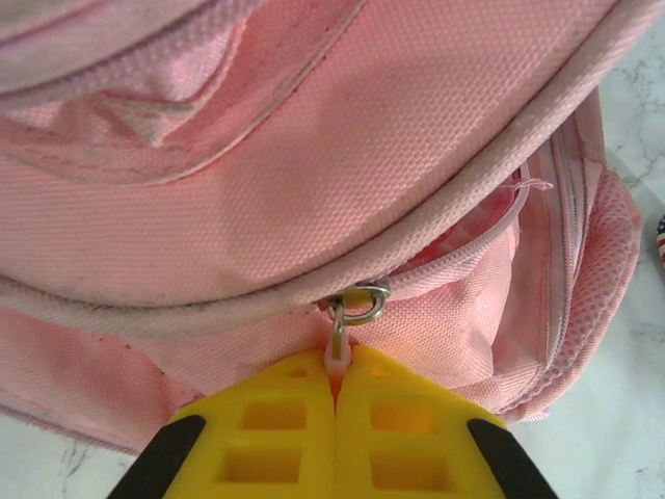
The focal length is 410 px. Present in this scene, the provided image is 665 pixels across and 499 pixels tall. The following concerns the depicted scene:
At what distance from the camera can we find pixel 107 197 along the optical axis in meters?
0.073

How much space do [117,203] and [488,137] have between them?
0.066 meters

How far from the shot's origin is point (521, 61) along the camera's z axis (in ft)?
0.206

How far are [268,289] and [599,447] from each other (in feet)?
0.735

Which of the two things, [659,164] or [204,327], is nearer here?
[204,327]

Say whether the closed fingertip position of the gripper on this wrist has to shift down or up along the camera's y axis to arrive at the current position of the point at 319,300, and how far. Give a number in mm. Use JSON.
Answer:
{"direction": "up", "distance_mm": 19}

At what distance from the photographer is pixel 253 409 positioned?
0.070 meters

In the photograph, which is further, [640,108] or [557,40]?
[640,108]

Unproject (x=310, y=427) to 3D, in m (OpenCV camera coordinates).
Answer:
(-0.003, 0.027, 0.061)

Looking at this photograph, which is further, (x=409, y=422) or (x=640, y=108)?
(x=640, y=108)

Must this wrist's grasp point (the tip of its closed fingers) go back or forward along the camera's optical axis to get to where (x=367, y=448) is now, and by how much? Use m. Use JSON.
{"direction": "back", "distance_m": 0.038}

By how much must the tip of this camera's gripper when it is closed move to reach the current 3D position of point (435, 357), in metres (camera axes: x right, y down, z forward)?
(0.026, -0.002, 0.008)

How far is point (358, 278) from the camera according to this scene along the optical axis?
0.243 feet

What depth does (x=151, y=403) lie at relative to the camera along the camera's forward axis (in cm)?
11.1

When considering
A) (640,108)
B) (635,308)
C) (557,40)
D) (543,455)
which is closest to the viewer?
(557,40)

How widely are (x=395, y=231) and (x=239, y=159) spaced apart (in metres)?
0.031

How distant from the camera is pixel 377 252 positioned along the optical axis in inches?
2.82

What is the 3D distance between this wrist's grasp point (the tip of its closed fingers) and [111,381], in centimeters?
6.2

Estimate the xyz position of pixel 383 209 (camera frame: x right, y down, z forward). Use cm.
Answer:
(0.9, -0.7, 7.0)

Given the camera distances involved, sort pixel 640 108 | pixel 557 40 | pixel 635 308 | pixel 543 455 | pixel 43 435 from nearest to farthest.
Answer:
pixel 557 40 < pixel 43 435 < pixel 543 455 < pixel 635 308 < pixel 640 108

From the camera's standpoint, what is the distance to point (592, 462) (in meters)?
0.207

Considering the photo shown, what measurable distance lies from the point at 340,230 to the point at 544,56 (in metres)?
0.042

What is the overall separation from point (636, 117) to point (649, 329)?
0.157 metres

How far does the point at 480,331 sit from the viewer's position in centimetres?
11.5

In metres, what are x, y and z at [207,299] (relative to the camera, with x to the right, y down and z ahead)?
(-0.023, 0.010, 0.077)

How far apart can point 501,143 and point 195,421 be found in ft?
0.216

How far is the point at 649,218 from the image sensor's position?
0.268 metres
